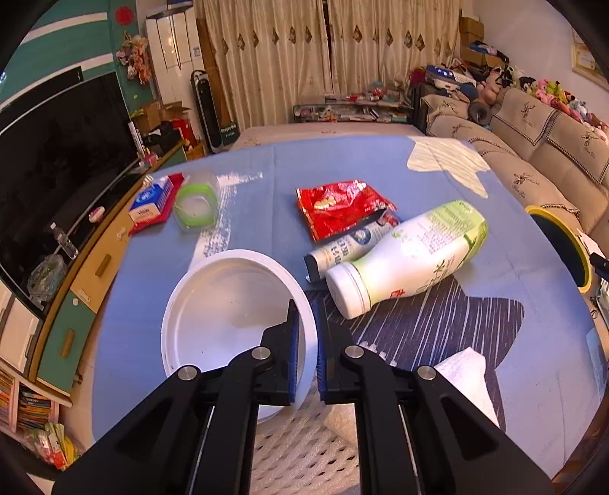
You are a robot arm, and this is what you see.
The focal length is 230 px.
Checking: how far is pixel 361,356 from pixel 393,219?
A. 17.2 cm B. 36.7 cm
A
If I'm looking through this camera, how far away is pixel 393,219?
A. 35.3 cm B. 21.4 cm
B
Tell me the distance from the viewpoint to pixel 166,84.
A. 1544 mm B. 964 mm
A
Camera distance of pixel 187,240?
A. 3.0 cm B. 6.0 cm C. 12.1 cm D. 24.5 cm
D
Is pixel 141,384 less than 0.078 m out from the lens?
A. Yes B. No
B
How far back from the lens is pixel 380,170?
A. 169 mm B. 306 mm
B
